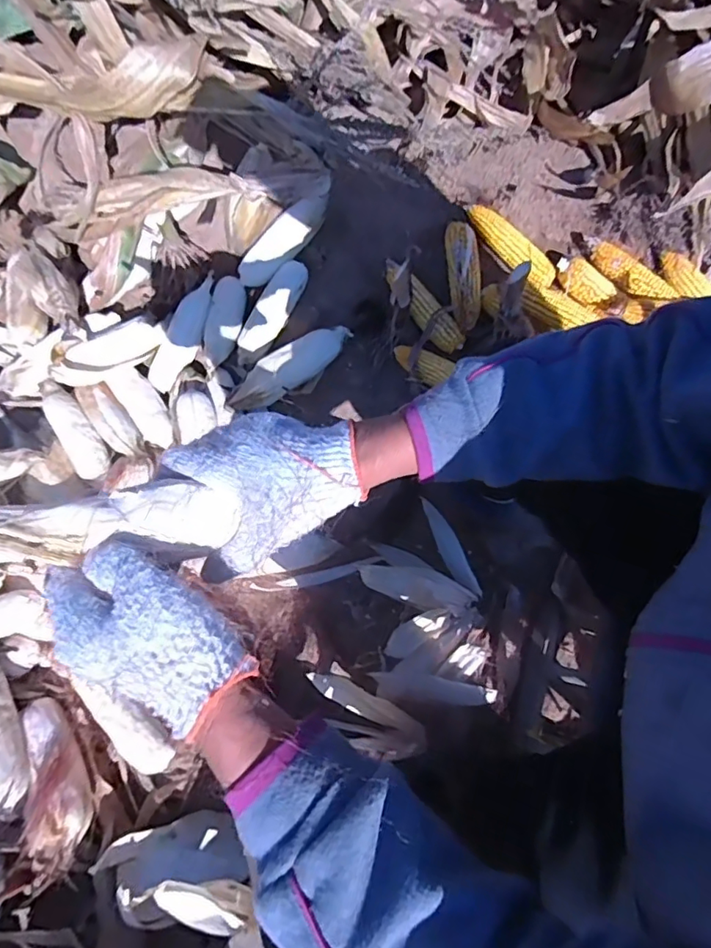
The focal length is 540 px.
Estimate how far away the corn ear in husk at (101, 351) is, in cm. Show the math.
Edge pixels: (52, 377), (163, 329)
True span: about 19.2 cm
Span in the image = sqrt((163 - 52)^2 + (377 - 329)^2) = 121 px
Depth = focal length * true span / span in the image = 540 * 19.2 / 121 = 85.7 cm
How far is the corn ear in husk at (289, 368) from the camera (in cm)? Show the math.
Edge pixels: (228, 403), (350, 332)
True span: about 22.8 cm
Span in the image = sqrt((350 - 228)^2 + (403 - 332)^2) = 141 px
Depth = focal length * true span / span in the image = 540 * 22.8 / 141 = 87.3 cm
